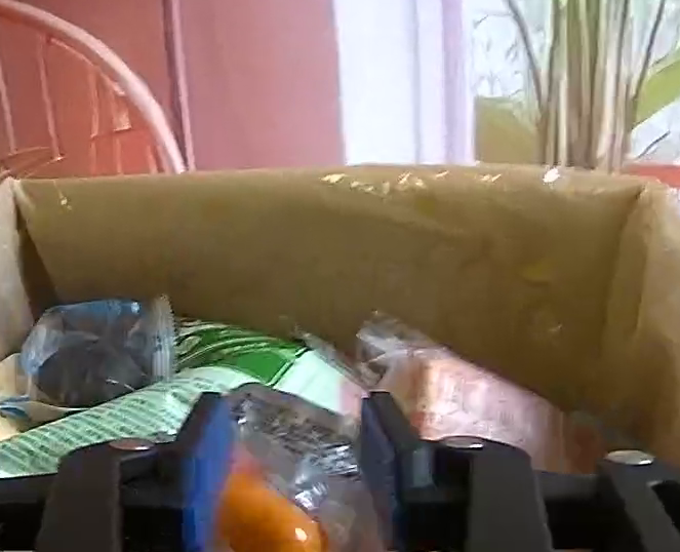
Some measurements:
Input: How far does the cardboard box at (x=348, y=245) lie from the point of view of this shot? (in inches)
Output: Around 12.4 inches.
Input: How far does the surface at (x=267, y=72) lie from the point of view of this shot? (in inches)
Output: Around 19.5 inches.
Input: How far does the surface at (x=366, y=289) lie from the point of view of this shot? (in inches)
Output: Around 12.6 inches.
